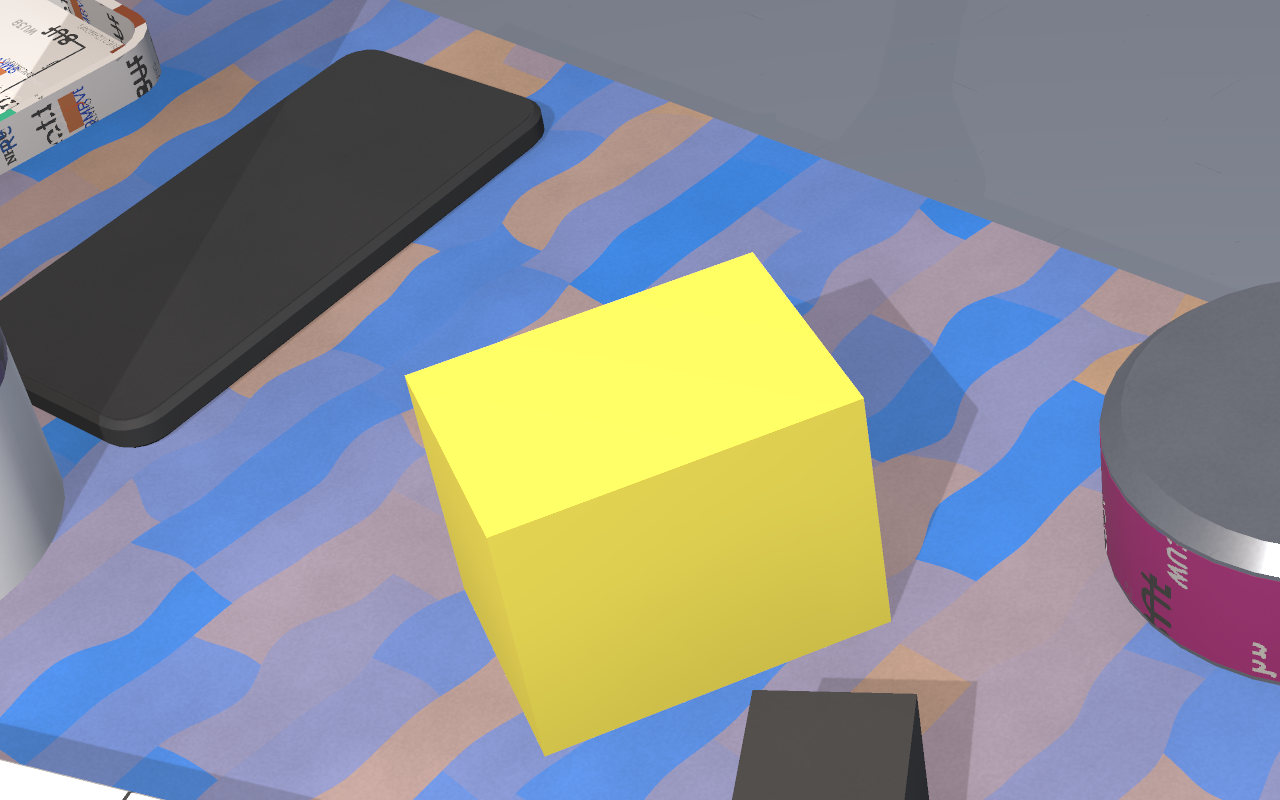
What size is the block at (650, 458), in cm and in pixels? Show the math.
Physical size ≈ 7.6 cm
Edges: (597, 307), (731, 683)
Size in pixels = √((731 - 597)² + (683 - 307)²) = 399 px
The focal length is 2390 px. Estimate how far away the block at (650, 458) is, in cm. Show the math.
Distance from the camera = focal length · physical size / size in pixels = 2390 · 7.6 / 399 = 45.5 cm
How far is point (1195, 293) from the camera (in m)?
1.832
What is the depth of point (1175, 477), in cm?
43.1
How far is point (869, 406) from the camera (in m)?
0.513
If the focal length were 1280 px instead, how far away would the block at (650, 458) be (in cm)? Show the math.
Distance from the camera = focal length · physical size / size in pixels = 1280 · 7.6 / 399 = 24.4 cm
